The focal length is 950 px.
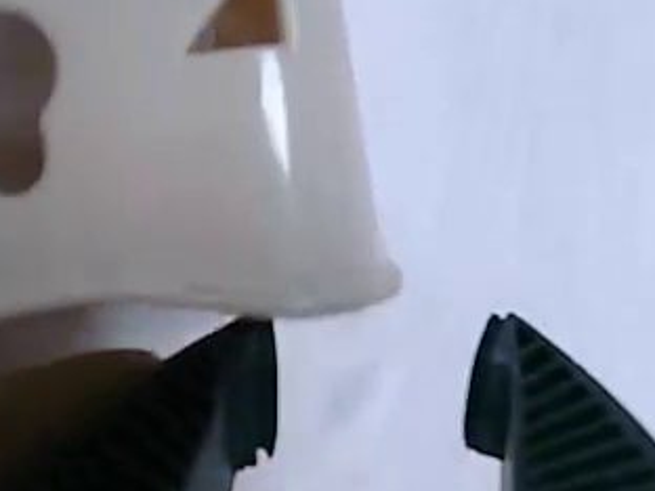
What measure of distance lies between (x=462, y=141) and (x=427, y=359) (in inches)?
1.57

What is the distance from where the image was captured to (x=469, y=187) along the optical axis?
0.172 m

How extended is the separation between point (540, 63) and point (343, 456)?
7.9cm

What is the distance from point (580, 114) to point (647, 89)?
14mm

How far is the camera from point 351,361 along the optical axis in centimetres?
17.1

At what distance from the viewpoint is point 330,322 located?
0.558 ft

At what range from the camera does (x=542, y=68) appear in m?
0.173

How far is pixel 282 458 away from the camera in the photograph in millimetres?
170

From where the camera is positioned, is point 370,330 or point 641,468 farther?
point 370,330

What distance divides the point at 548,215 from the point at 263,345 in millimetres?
69

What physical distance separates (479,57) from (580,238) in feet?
0.124

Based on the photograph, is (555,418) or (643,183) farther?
(643,183)

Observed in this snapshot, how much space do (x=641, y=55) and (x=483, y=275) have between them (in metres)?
0.050

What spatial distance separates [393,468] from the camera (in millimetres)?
174

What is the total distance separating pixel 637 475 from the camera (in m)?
0.102

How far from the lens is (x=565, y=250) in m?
0.176

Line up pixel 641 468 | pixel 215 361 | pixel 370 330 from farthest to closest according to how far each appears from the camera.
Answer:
1. pixel 370 330
2. pixel 215 361
3. pixel 641 468

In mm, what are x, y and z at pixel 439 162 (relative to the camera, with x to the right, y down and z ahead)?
(20, -15, 171)

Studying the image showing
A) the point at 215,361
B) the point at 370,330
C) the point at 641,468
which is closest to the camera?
the point at 641,468

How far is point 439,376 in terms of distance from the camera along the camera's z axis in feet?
0.570

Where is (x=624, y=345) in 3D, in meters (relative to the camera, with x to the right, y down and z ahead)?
(0.055, 0.018, 0.179)

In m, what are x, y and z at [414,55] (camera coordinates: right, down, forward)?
(0.015, -0.034, 0.169)
